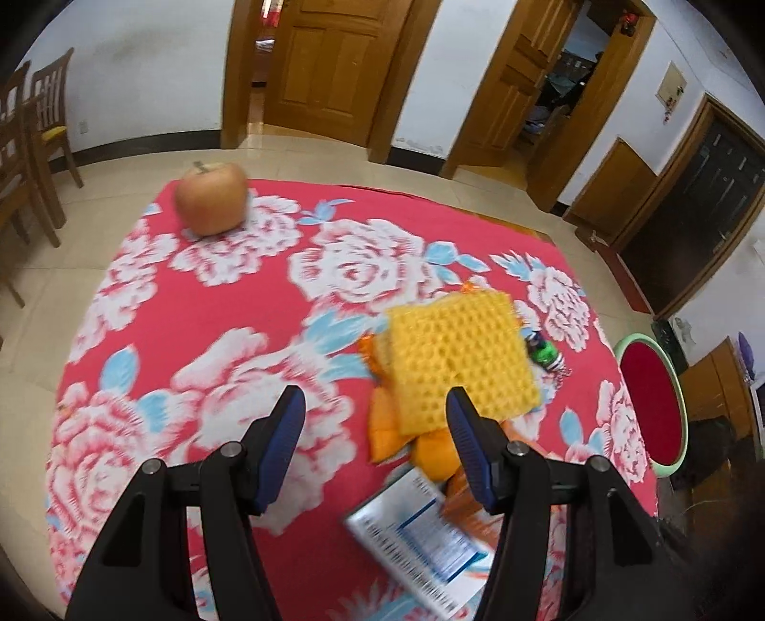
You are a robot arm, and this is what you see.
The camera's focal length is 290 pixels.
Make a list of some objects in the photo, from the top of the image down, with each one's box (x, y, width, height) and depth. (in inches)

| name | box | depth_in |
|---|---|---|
| brown apple-shaped object | [175, 162, 73, 74] | 7.6 |
| yellow waffle cloth | [376, 290, 165, 145] | 6.3 |
| small green bottle | [526, 332, 39, 41] | 8.9 |
| orange plastic package | [368, 386, 46, 77] | 6.1 |
| orange plastic package | [442, 421, 104, 128] | 4.8 |

